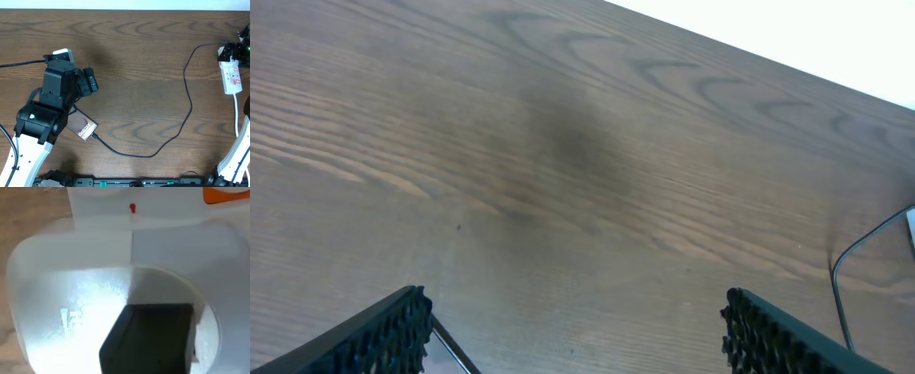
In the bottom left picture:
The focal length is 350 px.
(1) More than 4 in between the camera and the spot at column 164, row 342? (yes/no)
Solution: no
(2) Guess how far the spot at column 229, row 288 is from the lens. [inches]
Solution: 3.2 in
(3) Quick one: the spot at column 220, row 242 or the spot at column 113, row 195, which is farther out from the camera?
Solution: the spot at column 113, row 195
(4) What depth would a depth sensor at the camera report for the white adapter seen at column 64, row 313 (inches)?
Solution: 3.5 in
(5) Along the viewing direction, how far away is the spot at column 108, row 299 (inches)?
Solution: 3.3 in
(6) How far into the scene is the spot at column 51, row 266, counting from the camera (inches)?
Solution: 3.4 in
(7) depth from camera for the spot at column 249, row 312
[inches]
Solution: 3.3 in
